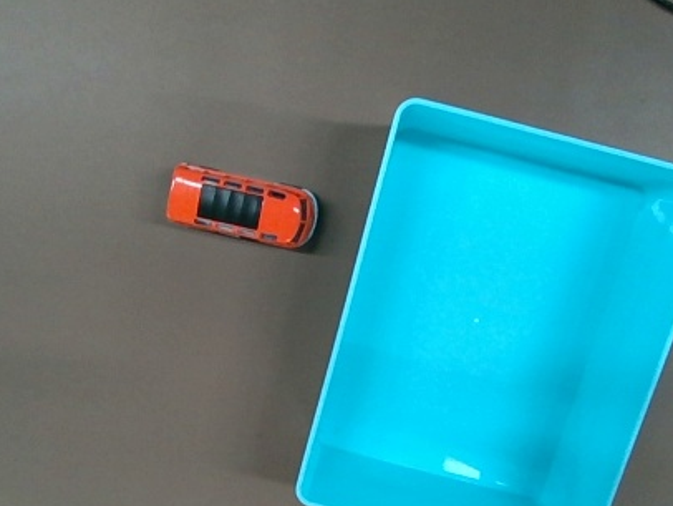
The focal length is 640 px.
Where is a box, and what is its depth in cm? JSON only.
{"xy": [506, 321], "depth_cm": 57.2}
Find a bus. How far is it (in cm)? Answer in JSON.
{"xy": [241, 208], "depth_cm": 51.3}
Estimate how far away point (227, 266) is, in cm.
57.8
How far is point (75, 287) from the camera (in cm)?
58.9
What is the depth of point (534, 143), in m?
0.483
